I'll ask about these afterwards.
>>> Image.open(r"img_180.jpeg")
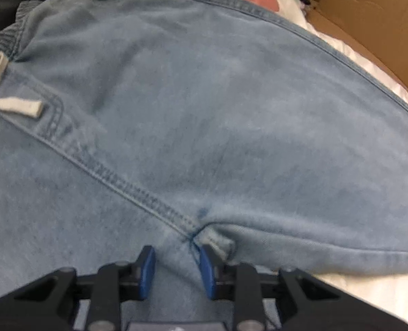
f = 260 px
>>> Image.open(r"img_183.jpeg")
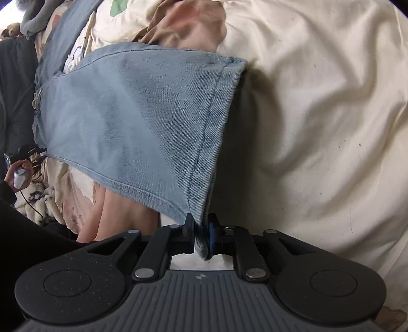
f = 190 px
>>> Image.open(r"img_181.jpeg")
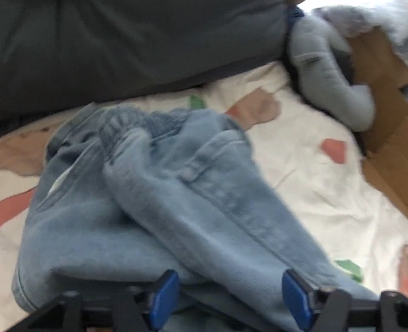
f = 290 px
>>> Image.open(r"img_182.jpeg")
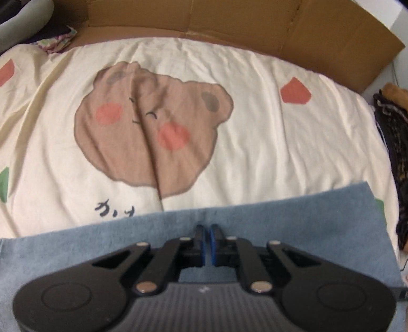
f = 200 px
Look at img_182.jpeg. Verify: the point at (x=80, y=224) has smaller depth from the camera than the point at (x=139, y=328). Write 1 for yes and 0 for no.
0

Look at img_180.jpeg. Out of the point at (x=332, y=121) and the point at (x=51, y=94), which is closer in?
The point at (x=51, y=94).

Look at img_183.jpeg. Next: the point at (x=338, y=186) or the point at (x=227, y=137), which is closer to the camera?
The point at (x=338, y=186).

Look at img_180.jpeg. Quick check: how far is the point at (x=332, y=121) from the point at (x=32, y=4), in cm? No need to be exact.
38 cm.

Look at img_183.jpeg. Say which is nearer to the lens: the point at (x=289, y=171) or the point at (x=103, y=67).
The point at (x=289, y=171).

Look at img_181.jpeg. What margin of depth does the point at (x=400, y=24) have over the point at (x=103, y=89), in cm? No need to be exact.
12 cm.

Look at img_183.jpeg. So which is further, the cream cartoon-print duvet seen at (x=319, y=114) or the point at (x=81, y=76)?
The point at (x=81, y=76).

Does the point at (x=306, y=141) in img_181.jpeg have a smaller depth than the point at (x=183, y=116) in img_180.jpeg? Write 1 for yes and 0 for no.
0

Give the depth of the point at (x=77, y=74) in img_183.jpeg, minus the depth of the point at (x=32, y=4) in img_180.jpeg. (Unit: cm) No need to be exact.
6 cm.

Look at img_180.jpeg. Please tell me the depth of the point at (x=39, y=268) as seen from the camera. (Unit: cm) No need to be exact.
13 cm.

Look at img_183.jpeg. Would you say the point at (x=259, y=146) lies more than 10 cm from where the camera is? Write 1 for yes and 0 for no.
1

